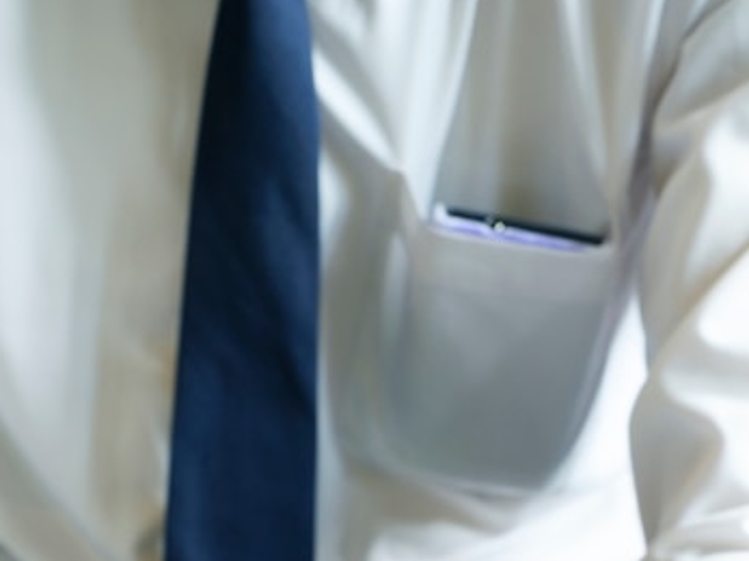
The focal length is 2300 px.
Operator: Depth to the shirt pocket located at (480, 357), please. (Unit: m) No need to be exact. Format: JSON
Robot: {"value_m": 1.03}
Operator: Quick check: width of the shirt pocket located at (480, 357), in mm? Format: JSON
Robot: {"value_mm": 118}
